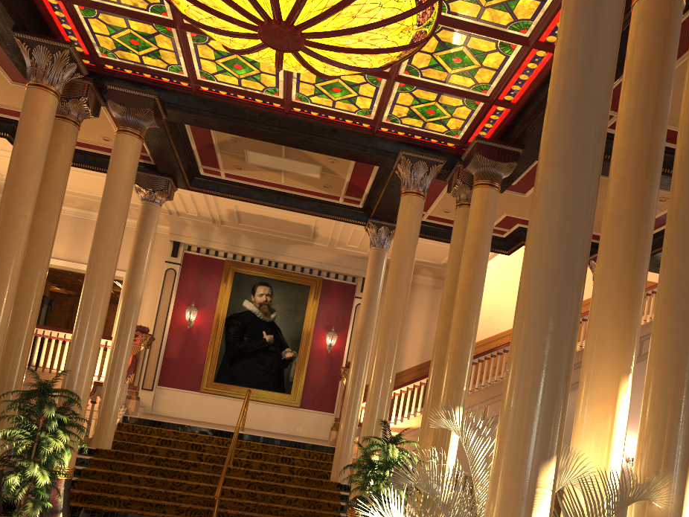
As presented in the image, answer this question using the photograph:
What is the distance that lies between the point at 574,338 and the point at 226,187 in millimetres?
10306

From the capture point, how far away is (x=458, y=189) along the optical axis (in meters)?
9.52

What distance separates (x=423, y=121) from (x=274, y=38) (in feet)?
9.67

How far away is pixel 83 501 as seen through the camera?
386 inches

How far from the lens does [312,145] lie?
388 inches

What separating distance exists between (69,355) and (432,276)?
10916 mm

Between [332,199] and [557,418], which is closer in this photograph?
[557,418]

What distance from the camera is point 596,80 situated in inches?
143

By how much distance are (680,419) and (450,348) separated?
16.2 feet

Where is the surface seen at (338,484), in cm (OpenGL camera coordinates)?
(-6, -408, -1131)

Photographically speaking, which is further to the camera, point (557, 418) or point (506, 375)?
point (506, 375)

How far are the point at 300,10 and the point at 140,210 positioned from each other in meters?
6.82

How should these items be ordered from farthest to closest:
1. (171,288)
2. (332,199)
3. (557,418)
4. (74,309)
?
(74,309)
(171,288)
(332,199)
(557,418)

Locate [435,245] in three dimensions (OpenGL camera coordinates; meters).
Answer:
(2.07, 0.28, -14.91)

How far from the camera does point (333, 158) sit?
1093cm

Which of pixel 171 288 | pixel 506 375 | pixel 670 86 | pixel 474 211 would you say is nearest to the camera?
pixel 506 375

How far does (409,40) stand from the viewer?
7.05m

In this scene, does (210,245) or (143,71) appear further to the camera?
(210,245)

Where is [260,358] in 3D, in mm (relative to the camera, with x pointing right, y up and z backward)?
(-2122, -2574, -16606)

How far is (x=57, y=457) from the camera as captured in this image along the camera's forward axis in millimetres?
7360

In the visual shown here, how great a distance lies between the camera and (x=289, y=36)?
6.71 m

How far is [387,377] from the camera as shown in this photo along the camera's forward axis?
8.74 m

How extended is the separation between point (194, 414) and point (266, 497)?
19.7 ft
